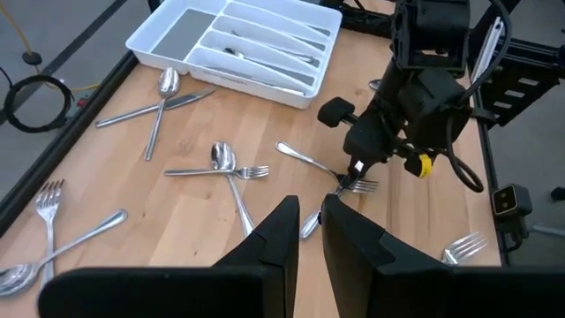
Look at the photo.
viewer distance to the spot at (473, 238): 0.463 meters
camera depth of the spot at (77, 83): 1.687 meters
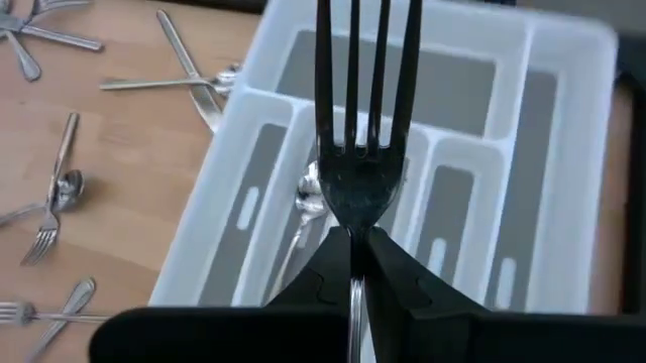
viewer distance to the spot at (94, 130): 0.366 meters
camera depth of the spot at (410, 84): 0.112 meters
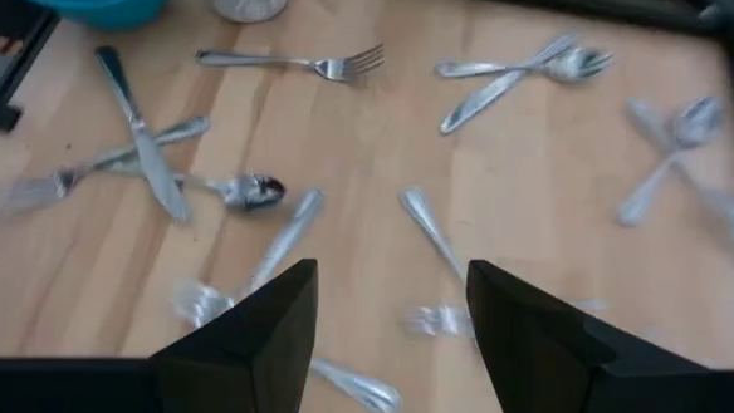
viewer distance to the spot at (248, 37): 0.421 meters
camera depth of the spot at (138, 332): 0.302 meters
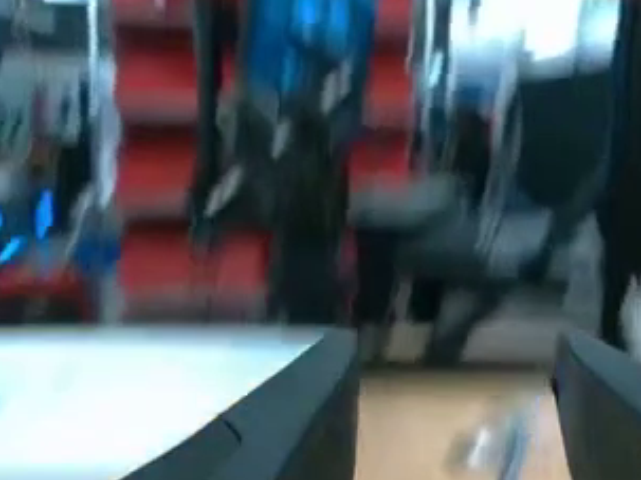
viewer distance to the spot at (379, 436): 0.599 meters
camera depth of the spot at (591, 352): 0.091 meters
